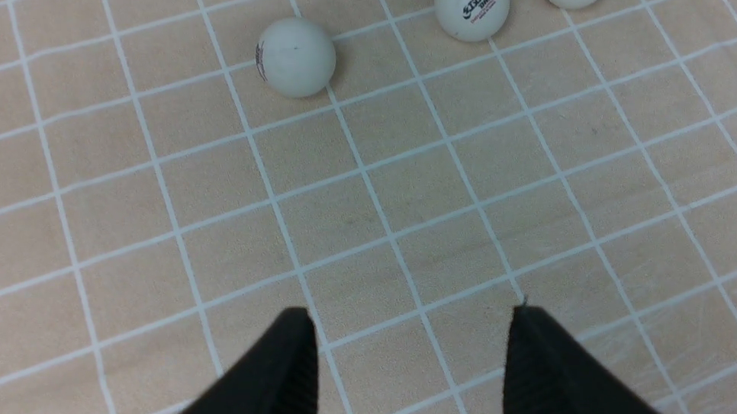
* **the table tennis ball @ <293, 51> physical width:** 3.9 cm
